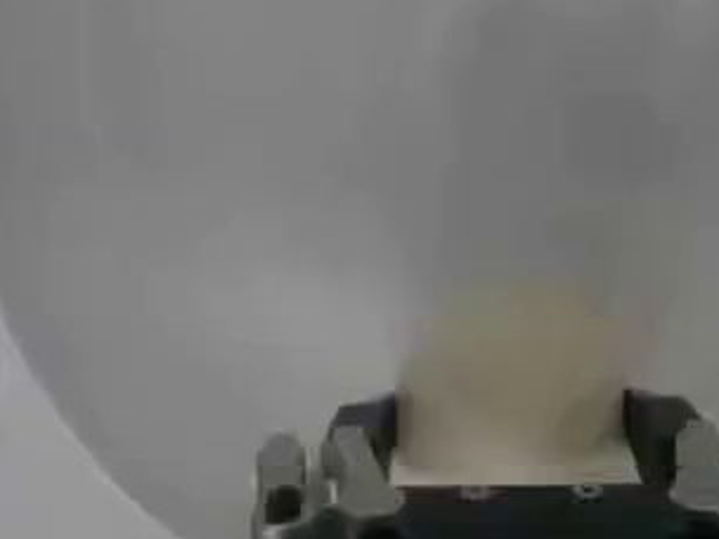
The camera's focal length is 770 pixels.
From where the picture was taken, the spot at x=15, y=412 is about 25.5cm away.
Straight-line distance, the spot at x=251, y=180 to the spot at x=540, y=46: 9.9cm.
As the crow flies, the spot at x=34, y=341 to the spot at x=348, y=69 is 12.1cm.
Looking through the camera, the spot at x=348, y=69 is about 23.8cm away.
